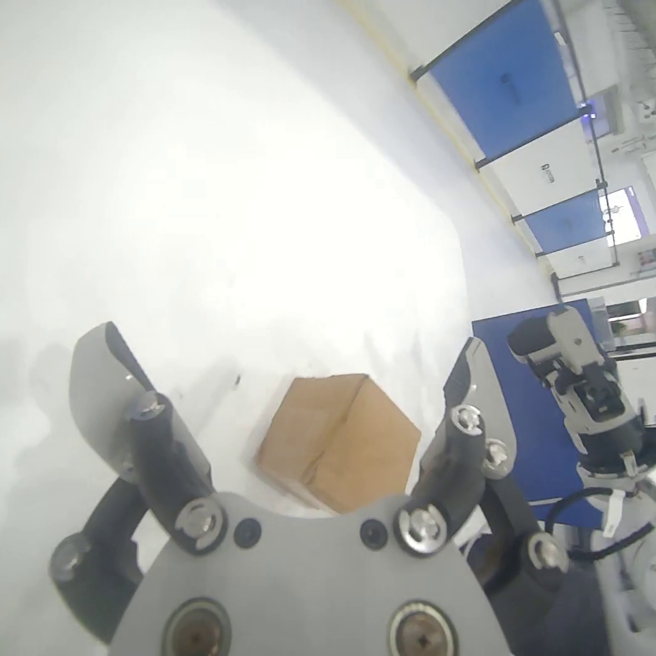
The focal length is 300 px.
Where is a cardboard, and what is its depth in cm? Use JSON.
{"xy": [338, 445], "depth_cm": 18.5}
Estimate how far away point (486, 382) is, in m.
0.100
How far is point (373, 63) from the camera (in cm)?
208.1
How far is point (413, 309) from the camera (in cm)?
44.4
